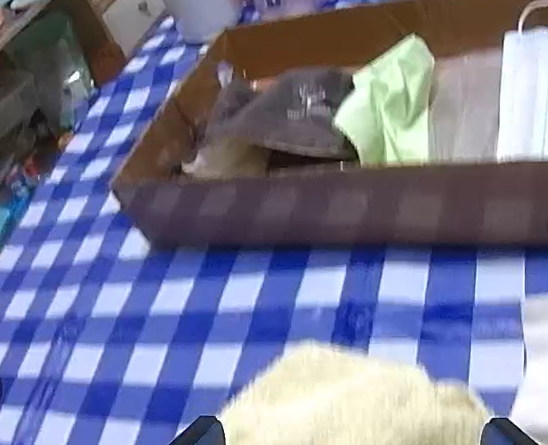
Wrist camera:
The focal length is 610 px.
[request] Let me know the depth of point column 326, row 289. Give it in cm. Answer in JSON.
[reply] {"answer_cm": 37.0}
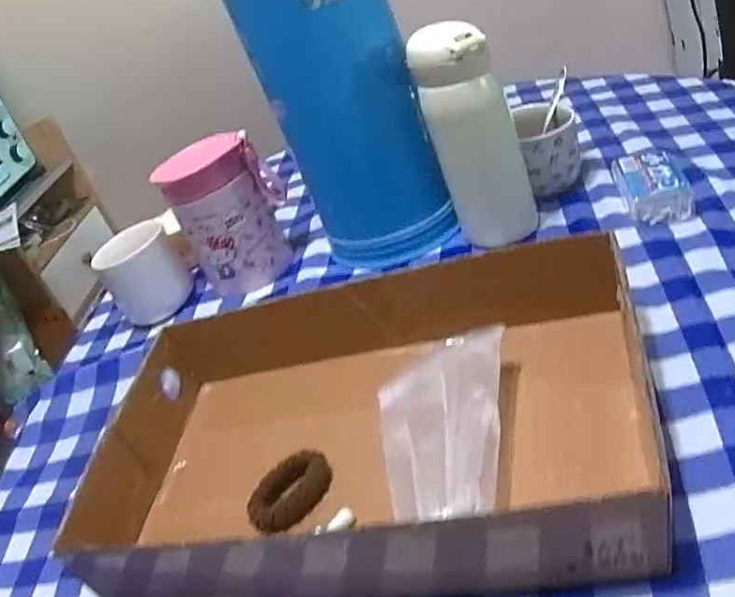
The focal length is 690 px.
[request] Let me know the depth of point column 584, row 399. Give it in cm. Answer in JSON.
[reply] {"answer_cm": 40.8}
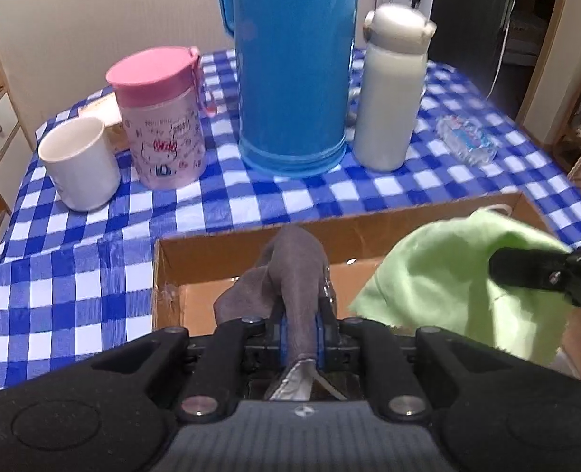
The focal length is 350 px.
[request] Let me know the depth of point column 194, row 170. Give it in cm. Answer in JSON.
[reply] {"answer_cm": 38.5}
